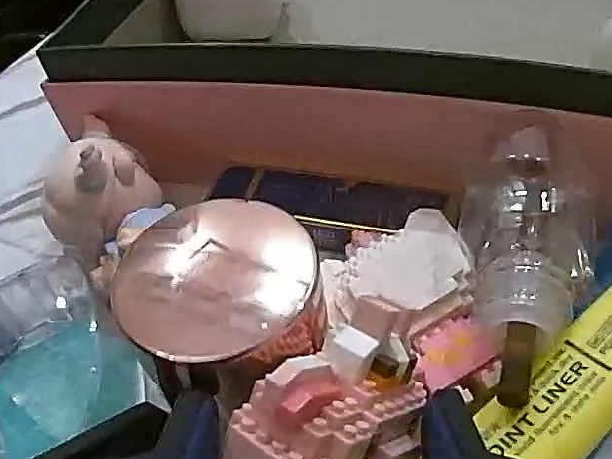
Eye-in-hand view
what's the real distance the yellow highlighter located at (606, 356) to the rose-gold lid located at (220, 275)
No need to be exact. 9 cm
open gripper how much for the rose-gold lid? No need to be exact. 4 cm
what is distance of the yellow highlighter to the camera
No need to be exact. 12 cm
